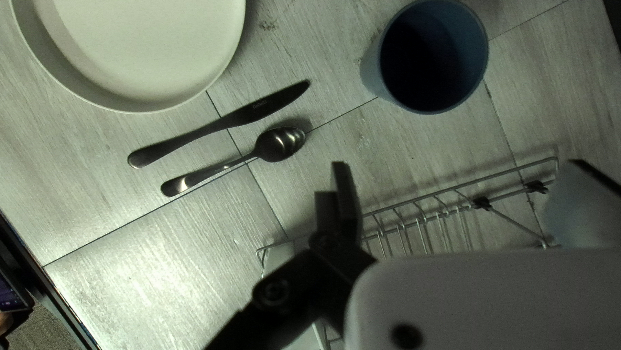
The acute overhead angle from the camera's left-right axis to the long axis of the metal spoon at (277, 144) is 18 degrees.
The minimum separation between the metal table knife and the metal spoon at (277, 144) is 0.02 m.
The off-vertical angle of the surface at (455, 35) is 3 degrees.
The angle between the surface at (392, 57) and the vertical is 85 degrees.
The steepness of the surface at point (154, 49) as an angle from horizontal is 0 degrees.
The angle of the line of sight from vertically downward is 13 degrees.
